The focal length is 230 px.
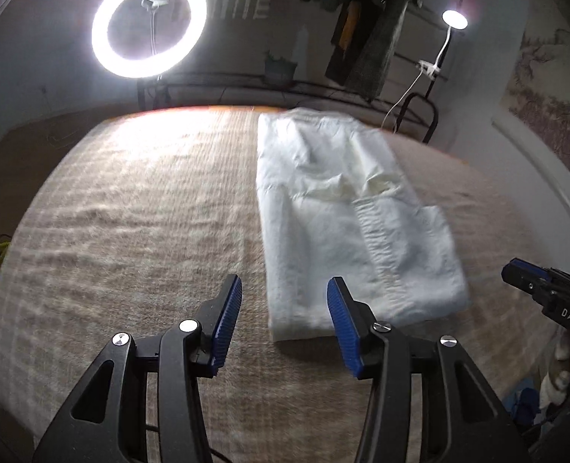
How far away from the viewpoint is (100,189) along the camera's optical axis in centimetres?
26.3

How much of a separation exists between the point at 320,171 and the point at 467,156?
4.629ft

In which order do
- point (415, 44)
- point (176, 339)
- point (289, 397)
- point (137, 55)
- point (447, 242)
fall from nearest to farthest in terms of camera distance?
1. point (176, 339)
2. point (289, 397)
3. point (447, 242)
4. point (137, 55)
5. point (415, 44)

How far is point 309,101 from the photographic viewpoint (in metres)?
1.099

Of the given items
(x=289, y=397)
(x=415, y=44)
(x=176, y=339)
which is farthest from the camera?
(x=415, y=44)

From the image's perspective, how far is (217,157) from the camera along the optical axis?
1.107 ft

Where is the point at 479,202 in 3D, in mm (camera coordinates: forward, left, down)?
(430, -488, -65)

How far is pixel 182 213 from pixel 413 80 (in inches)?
69.85

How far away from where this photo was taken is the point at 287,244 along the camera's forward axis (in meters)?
0.222

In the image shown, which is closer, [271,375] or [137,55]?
[271,375]

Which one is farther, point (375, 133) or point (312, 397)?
point (375, 133)

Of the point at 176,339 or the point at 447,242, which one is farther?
the point at 447,242

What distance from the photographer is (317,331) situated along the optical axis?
0.604 feet

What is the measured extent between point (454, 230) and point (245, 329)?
0.375 meters

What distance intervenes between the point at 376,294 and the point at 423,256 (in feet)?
0.313

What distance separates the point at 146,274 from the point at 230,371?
125 millimetres

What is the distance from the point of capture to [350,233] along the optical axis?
0.853 feet

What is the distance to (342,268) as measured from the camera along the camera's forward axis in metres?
0.228

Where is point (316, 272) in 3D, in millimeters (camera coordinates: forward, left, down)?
(219, -30, 39)

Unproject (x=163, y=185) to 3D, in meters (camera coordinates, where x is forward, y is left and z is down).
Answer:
(0.284, 0.167, -0.062)

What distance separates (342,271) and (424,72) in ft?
3.747

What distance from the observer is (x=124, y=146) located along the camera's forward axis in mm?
337

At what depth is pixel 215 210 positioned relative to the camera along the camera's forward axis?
0.270 metres
